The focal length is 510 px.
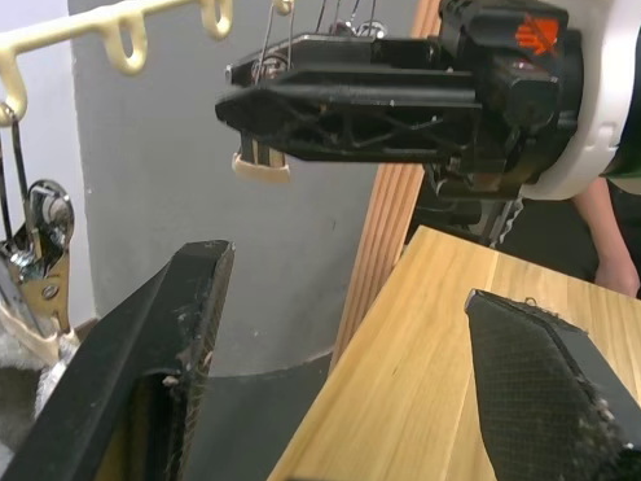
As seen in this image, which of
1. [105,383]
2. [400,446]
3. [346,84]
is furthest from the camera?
[400,446]

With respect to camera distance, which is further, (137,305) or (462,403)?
(462,403)

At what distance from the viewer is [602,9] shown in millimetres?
135

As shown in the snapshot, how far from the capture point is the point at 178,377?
62 millimetres

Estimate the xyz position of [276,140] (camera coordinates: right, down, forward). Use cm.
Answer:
(-1.2, -2.7, 13.9)

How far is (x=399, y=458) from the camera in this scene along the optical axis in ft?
1.03

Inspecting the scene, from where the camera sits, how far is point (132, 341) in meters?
0.07

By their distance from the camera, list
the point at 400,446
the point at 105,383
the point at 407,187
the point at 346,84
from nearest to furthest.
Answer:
the point at 105,383 → the point at 346,84 → the point at 400,446 → the point at 407,187

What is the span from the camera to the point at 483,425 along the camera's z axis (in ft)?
0.30

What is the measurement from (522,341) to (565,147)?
0.09 meters

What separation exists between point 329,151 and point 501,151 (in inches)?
1.93

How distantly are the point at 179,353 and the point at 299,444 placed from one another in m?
0.27

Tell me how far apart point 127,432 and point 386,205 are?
1.446 feet

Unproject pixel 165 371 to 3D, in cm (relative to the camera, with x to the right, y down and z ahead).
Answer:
(-1.9, 1.6, 6.2)

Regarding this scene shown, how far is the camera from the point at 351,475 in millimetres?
301

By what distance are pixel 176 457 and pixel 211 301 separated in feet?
0.07

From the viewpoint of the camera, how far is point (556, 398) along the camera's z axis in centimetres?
7.2

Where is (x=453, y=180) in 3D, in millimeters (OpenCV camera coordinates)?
(41, -18, 156)

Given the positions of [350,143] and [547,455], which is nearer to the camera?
[547,455]

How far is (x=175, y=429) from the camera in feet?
0.21

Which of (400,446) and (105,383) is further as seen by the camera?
(400,446)

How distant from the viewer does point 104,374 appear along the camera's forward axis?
0.06 metres

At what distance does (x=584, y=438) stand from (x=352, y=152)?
9.3 cm
